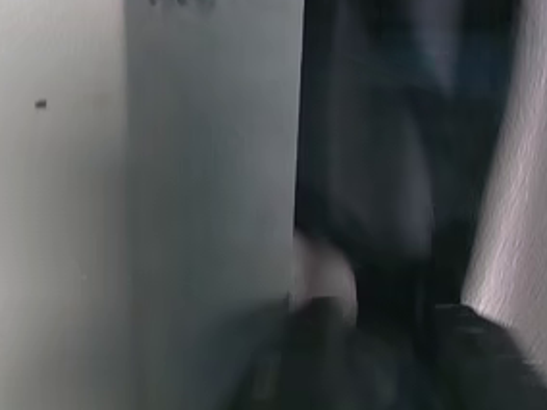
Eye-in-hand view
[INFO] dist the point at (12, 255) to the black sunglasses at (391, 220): 0.067m
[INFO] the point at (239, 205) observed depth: 0.122m
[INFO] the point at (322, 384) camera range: 0.105m
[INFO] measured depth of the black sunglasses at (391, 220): 0.140m
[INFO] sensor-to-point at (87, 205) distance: 0.135m
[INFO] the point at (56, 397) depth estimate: 0.142m
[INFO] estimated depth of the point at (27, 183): 0.129m
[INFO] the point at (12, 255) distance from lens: 0.131m
